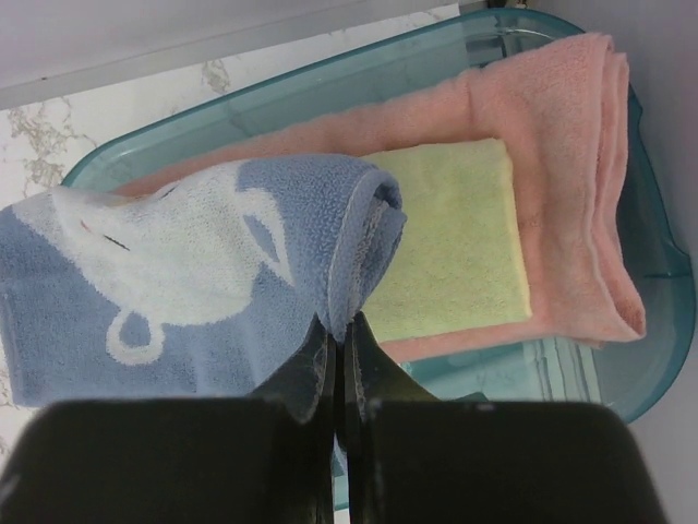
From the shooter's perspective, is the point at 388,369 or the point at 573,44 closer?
the point at 388,369

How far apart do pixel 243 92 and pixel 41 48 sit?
0.142m

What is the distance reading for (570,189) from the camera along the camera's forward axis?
0.232 metres

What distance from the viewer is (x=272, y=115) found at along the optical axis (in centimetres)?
32.1

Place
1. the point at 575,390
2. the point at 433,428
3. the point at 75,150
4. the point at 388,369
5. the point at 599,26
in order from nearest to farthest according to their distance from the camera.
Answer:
the point at 433,428 < the point at 388,369 < the point at 599,26 < the point at 575,390 < the point at 75,150

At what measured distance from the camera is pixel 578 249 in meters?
0.239

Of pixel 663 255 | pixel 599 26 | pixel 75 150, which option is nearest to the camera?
pixel 663 255

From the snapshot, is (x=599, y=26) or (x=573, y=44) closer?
(x=573, y=44)

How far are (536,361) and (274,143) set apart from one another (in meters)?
0.248

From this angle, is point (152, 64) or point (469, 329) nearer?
point (469, 329)

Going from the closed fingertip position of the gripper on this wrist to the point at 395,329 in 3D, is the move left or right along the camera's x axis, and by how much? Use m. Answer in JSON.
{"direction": "right", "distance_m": 0.034}

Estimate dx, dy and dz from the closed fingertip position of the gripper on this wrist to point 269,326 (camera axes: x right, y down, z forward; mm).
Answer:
(-31, 7, 35)

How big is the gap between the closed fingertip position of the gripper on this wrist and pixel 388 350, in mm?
146

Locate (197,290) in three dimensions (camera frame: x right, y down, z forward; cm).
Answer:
(-6.9, 1.3, 19.7)

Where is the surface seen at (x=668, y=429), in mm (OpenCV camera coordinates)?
(204, 106, 268)

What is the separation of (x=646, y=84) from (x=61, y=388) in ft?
1.188

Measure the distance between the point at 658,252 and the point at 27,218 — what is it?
1.127 ft

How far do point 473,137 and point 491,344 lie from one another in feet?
0.454

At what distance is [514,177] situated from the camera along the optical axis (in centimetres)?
26.0

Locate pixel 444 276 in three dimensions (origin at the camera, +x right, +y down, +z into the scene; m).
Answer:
(0.063, 0.009, 0.278)

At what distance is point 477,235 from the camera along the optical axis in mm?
271

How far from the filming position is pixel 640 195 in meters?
0.241

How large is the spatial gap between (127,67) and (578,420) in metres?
0.399

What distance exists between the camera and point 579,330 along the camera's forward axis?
0.854 ft

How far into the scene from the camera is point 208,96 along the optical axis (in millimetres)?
336

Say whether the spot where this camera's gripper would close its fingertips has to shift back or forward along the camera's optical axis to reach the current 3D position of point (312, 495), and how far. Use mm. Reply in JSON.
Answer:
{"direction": "back", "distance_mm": 89}

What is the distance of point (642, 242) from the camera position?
0.242 metres
